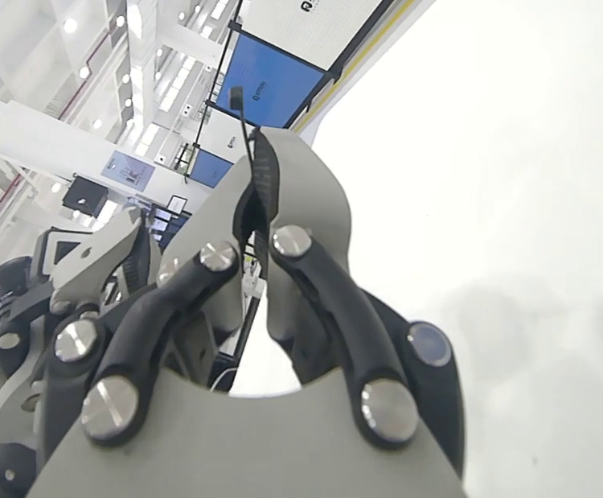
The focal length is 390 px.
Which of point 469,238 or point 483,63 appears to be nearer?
point 469,238

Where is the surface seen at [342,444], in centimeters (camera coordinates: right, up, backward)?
(0.6, -3.0, -6.8)

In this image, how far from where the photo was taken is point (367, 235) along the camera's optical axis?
38.7cm

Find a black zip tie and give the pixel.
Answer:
(237, 95)

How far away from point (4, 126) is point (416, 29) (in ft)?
15.423

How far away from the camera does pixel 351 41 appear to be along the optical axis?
277.1 cm

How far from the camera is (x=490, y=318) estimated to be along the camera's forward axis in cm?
22.7

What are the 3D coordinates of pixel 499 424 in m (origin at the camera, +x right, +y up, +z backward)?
(0.093, -0.078, -0.208)

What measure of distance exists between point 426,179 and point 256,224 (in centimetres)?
24.7

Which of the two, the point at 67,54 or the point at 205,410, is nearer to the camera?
the point at 205,410

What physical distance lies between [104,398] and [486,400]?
0.664 feet

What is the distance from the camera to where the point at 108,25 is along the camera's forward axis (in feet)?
16.291

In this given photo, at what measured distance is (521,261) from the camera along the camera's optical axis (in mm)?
219

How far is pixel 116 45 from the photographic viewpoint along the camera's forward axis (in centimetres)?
524.5

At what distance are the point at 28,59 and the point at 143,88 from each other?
192.7 cm

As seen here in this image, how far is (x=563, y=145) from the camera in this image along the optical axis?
0.213 meters

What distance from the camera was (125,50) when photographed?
5.415 metres

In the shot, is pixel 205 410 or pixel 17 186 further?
pixel 17 186
